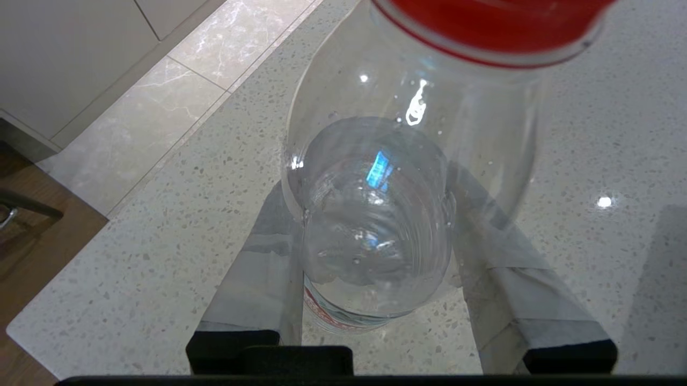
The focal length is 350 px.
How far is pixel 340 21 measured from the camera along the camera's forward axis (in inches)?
12.36

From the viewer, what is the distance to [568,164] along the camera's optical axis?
0.848ft

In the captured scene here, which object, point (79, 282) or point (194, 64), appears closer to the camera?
point (79, 282)

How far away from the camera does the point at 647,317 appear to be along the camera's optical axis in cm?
21.7

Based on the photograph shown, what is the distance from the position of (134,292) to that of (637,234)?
0.343 m

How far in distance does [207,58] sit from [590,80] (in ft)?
4.443

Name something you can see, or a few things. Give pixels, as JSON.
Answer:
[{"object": "bottle", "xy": [376, 133]}]

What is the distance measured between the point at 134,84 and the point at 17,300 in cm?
81.4

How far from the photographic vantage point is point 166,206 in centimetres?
24.6

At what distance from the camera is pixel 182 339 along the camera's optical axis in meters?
0.212

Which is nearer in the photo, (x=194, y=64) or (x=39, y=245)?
(x=39, y=245)

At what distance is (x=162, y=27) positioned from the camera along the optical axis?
1284 millimetres

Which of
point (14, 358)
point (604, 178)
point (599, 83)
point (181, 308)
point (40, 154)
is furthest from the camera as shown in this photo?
point (40, 154)

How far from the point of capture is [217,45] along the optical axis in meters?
1.355

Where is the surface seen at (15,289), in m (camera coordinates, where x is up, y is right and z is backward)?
(-0.293, -1.006, -1.041)

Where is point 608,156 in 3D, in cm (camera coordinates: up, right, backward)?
(2.9, 20.1, -26.2)

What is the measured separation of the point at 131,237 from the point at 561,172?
312mm

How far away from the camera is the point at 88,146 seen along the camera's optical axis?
1.234m
